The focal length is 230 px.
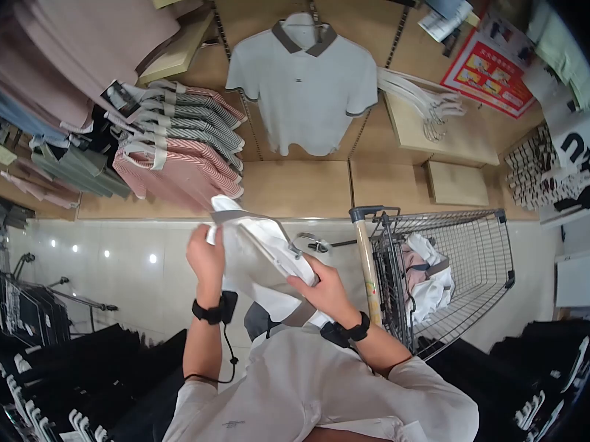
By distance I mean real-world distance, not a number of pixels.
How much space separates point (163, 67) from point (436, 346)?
1.115m

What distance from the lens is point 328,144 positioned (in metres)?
1.073

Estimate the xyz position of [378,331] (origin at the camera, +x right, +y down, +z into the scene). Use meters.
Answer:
(0.165, 0.212, 0.380)

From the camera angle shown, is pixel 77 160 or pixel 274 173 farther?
pixel 274 173

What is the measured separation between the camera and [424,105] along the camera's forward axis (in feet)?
2.161

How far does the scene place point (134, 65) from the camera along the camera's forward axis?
0.289m

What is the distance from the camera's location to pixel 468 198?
1.307 meters

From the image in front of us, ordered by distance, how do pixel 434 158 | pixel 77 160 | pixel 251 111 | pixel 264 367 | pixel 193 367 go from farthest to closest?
pixel 434 158, pixel 251 111, pixel 77 160, pixel 264 367, pixel 193 367

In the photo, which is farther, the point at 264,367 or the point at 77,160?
the point at 77,160

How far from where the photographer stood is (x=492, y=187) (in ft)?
4.345

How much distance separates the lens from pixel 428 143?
2.275ft

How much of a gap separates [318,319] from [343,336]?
67 mm

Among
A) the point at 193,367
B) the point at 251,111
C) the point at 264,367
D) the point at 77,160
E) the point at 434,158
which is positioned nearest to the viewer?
the point at 193,367

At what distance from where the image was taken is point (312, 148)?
1121 mm

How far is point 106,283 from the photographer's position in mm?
1392

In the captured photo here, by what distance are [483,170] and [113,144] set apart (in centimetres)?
243.8

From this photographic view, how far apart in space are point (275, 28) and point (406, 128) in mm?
552

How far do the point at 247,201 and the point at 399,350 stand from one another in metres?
1.197

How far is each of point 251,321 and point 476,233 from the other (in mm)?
1149

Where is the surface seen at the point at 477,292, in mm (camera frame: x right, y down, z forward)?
(885, 336, 777)

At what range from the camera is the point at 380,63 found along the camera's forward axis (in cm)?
65.1

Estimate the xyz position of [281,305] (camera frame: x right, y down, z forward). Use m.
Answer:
(-0.026, 0.171, 0.435)

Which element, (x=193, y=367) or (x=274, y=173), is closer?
(x=193, y=367)
